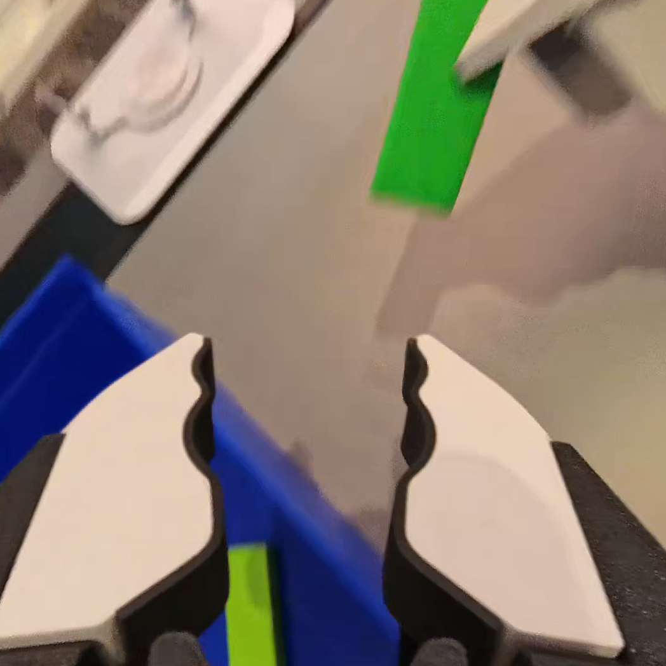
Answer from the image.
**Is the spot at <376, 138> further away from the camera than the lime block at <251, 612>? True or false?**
True

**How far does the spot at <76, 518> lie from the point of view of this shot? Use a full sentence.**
The camera sees the spot at <76, 518> at a depth of 72 mm.

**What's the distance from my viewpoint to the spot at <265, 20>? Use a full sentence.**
From where the picture was taken, the spot at <265, 20> is about 435 mm away.

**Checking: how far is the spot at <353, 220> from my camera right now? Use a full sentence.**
Relative to the camera, the spot at <353, 220> sits at a depth of 353 mm.

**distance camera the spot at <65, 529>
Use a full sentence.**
From where the picture was taken, the spot at <65, 529> is about 70 mm away.

